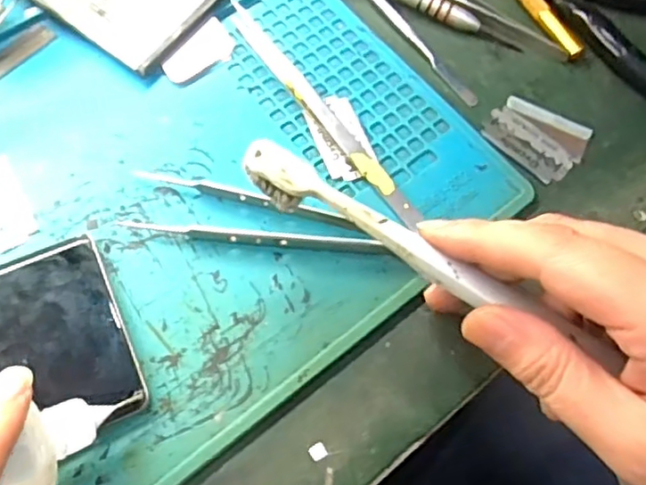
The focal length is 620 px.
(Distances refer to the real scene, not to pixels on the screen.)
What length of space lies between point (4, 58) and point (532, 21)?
0.834 feet

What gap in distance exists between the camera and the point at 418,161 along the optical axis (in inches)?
10.84

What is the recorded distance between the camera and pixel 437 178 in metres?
0.273

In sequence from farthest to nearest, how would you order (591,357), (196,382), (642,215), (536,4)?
1. (536,4)
2. (642,215)
3. (196,382)
4. (591,357)

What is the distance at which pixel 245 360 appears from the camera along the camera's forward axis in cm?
23.4

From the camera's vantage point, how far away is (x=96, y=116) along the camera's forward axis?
0.267 metres

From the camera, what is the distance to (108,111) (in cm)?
26.8

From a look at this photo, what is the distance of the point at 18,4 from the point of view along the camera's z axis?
282 millimetres

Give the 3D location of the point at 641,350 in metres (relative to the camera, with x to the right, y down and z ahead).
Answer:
(0.087, 0.030, 0.181)

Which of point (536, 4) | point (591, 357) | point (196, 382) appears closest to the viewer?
point (591, 357)

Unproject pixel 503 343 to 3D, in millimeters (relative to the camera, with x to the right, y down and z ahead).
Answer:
(58, 32, 208)

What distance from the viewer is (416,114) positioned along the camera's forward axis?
284mm

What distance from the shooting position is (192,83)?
0.910 feet

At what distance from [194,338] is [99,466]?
0.055 metres

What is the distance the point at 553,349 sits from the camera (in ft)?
0.662

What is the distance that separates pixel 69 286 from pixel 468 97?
194mm

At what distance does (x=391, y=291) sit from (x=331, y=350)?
0.111 ft

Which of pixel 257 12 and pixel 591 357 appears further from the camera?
pixel 257 12

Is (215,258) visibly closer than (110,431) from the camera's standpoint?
No

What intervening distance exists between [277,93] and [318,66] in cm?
2.5

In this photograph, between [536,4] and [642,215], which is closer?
[642,215]

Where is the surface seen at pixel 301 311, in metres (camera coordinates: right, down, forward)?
(-0.009, 0.027, 0.244)

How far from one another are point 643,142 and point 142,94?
229 millimetres
